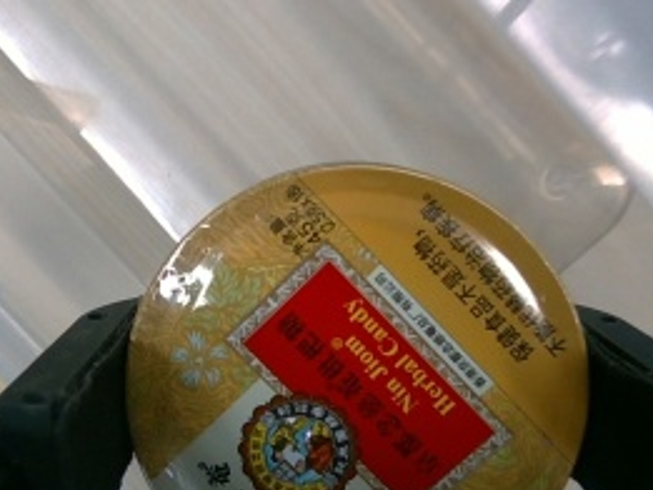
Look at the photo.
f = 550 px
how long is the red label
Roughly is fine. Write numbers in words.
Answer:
thirty-four millimetres
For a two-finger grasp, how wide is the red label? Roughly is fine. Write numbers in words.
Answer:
thirteen millimetres
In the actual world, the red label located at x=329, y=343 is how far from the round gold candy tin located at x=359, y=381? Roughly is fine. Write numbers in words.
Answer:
seven millimetres
